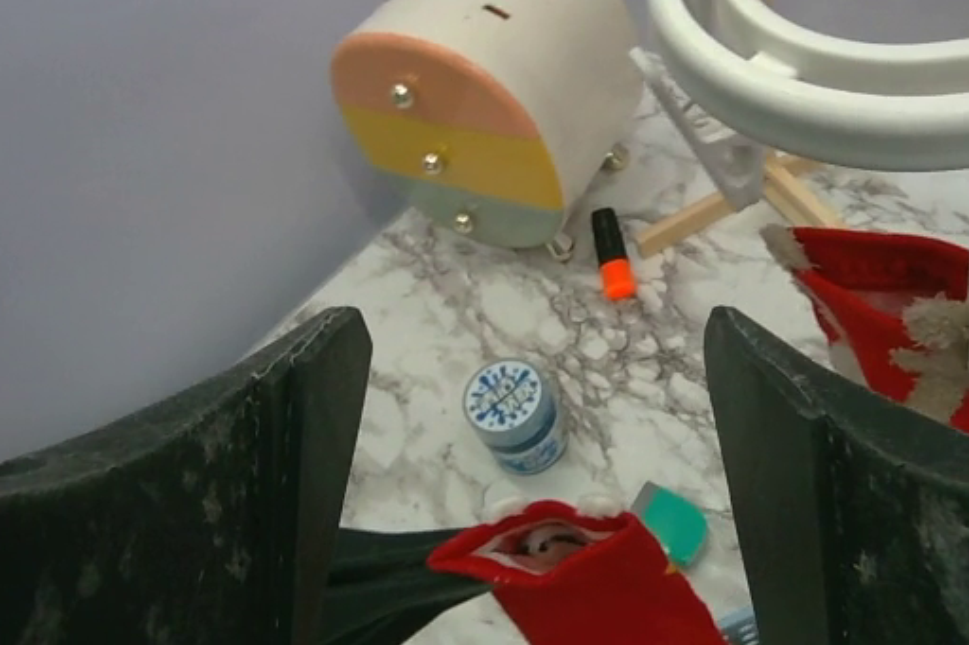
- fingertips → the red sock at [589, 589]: 14.6 cm.
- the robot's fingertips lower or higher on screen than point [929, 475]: Higher.
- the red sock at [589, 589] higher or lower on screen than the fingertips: Lower.
